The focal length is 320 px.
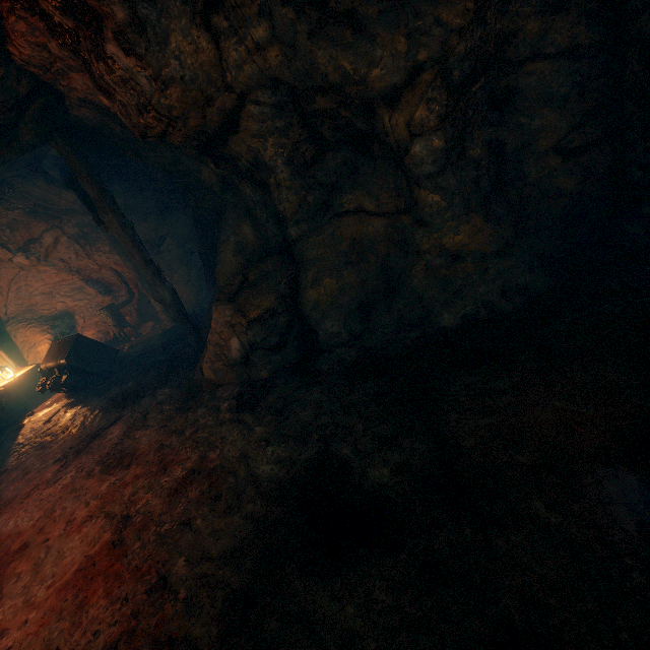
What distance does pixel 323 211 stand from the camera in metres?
4.81

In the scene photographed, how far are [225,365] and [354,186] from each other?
3.26m

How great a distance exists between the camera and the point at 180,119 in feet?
12.4

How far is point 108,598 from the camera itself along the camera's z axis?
8.56 ft

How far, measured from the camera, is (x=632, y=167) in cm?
347

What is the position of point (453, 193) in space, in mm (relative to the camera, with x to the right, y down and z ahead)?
(1519, -1556, 3844)

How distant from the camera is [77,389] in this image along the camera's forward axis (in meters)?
8.01

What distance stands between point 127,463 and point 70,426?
3.09 metres

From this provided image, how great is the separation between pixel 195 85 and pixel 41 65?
1.91 metres

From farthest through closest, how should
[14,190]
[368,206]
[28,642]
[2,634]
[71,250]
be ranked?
1. [71,250]
2. [14,190]
3. [368,206]
4. [2,634]
5. [28,642]

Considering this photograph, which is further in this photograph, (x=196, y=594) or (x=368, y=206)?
(x=368, y=206)

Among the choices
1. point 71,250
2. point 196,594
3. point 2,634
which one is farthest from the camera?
point 71,250

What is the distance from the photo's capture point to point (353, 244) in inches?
187

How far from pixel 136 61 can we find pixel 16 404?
9.18 meters

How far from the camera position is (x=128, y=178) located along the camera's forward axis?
818 cm

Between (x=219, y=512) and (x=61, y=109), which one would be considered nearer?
(x=219, y=512)

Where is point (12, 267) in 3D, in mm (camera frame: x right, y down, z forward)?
(-9887, -1817, 10289)

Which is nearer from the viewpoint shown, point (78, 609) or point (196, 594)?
point (196, 594)

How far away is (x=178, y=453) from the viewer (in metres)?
3.98

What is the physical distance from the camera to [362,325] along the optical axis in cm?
475

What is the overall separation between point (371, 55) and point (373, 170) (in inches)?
56.3

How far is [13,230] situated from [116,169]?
4357 mm

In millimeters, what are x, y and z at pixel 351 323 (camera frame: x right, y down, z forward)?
(389, -22, 4695)
